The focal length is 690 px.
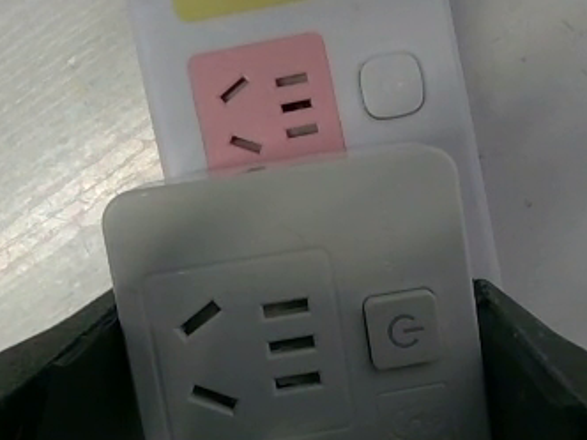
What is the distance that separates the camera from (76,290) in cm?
20.8

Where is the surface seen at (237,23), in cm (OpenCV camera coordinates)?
(-1.3, -4.7, 16.6)

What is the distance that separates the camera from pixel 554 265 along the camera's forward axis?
0.656 ft

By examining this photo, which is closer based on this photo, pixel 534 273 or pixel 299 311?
pixel 299 311

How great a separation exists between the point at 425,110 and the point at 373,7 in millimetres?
28

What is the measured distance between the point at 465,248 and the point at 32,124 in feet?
0.460

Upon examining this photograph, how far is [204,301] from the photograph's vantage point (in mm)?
115

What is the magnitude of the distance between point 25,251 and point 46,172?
0.024 metres

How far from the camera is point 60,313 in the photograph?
0.684 feet

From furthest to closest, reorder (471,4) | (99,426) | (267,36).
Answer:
(471,4), (267,36), (99,426)

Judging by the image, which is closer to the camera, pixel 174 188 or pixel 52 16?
pixel 174 188

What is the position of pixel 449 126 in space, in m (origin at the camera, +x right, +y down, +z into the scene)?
(0.039, -0.023, 0.170)

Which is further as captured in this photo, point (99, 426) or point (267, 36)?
point (267, 36)

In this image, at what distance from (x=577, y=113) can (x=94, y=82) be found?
14.0 centimetres

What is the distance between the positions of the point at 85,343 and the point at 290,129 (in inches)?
3.16

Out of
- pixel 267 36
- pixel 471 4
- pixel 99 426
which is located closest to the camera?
pixel 99 426

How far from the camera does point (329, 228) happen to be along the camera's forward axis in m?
0.113

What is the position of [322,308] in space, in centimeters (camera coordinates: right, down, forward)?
(0.5, 1.4, 11.4)

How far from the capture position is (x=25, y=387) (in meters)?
0.088

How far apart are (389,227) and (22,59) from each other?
0.137m

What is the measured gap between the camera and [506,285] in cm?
20.1

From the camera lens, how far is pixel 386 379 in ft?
0.379

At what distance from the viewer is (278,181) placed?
4.45 inches
